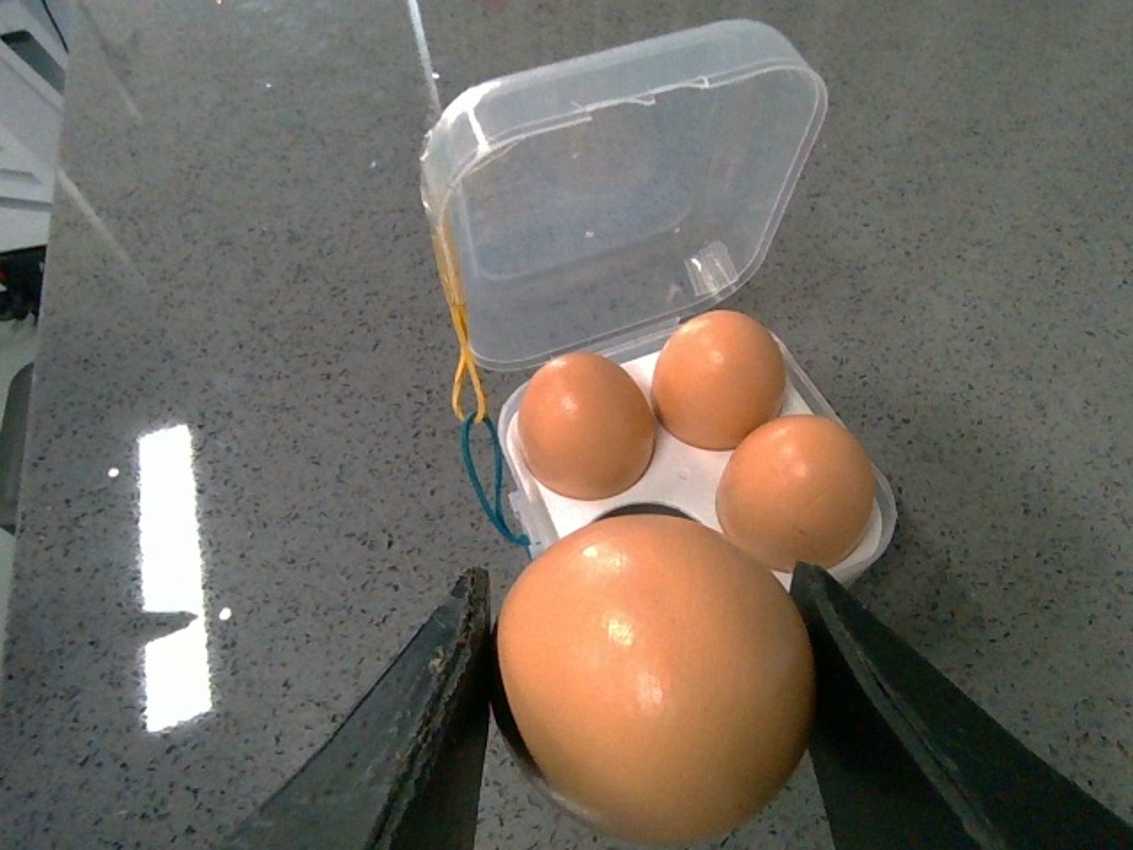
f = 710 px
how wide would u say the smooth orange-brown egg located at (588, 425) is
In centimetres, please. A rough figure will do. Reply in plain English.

The span of the smooth orange-brown egg located at (588, 425) from edge to edge is 4 cm.

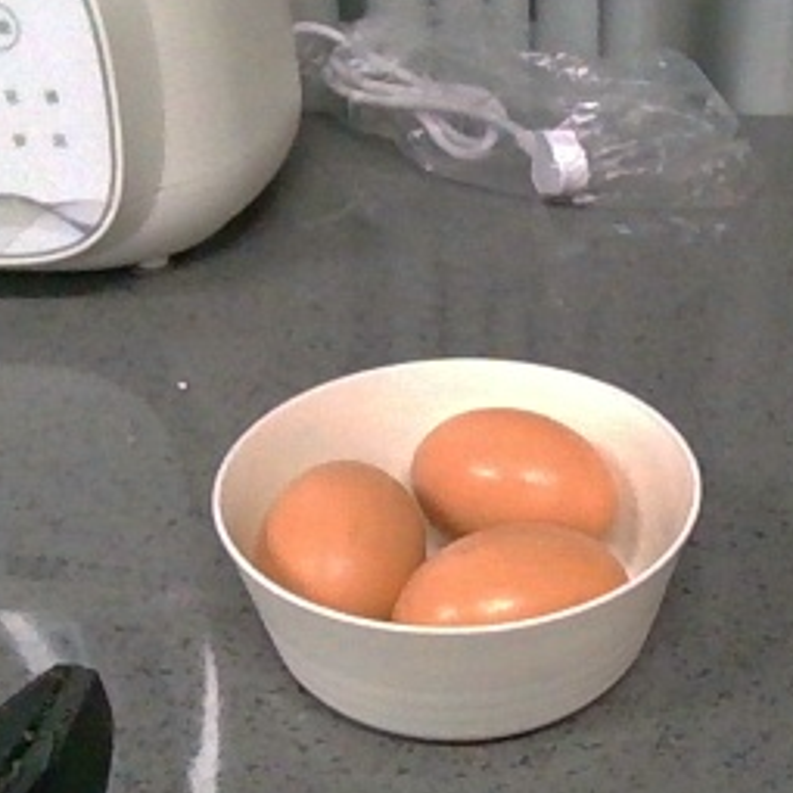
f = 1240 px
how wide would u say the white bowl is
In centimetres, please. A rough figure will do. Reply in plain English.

The span of the white bowl from edge to edge is 11 cm.

